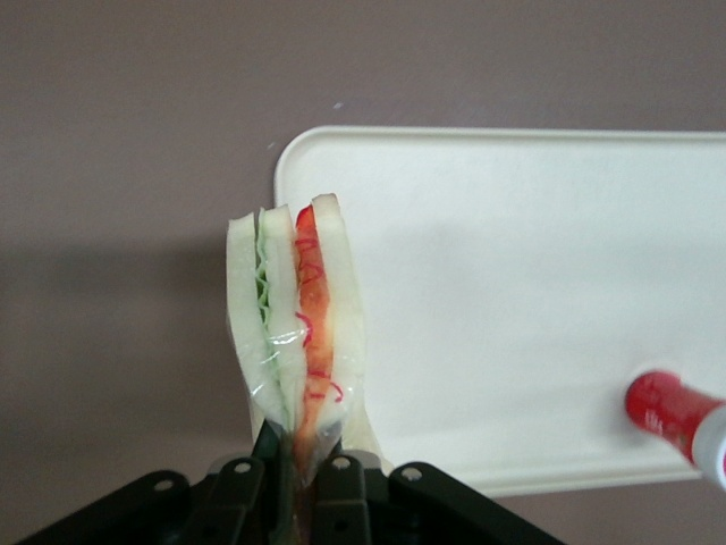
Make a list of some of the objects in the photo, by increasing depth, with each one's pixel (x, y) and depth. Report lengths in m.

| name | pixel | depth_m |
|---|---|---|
| white tray | [515, 285] | 0.319 |
| red bottle | [658, 402] | 0.321 |

